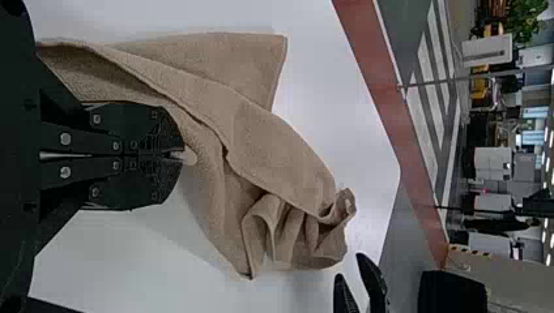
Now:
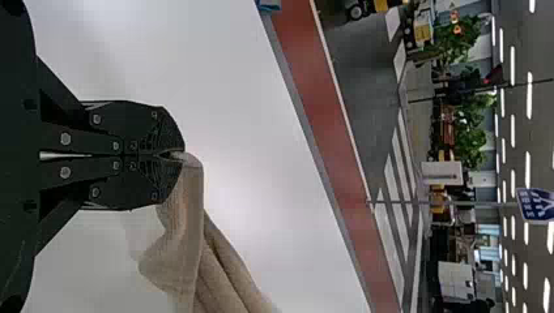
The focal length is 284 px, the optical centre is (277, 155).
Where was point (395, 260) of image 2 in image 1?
[429, 147]
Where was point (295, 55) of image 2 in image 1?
out of view
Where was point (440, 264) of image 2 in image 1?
[477, 149]
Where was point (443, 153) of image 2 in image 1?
[490, 28]
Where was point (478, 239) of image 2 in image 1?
[522, 124]
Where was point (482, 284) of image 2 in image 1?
[521, 166]
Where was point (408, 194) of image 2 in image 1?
[445, 81]
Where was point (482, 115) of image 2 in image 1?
out of view
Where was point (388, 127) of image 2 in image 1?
[424, 2]
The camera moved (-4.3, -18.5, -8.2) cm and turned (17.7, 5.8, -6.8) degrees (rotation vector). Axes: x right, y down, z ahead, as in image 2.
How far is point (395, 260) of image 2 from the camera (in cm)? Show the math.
Match in image 1: (429, 147)
Lens distortion: small
Without the rotation = (429, 147) rotated by (-17.7, -5.8, 6.8) degrees = (395, 252)
Parallax in y = 252 - 260 = -8 px, too small to triangulate
Depth by eye ≈ 472.5 cm
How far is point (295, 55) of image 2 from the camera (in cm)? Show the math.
Match in image 1: out of view, so can't triangulate
Depth by eye ≈ 237.9 cm
